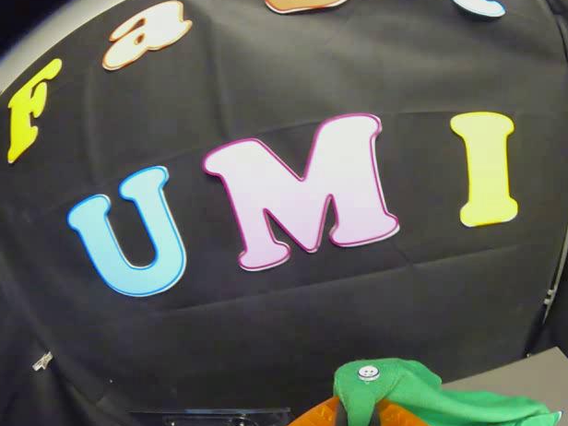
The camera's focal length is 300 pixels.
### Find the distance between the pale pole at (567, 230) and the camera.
22.8 inches

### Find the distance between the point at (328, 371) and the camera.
28.5 inches

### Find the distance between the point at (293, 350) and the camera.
28.0 inches

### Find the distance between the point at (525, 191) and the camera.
22.3 inches

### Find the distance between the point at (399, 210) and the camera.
24.0 inches

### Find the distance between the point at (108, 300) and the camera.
27.3 inches

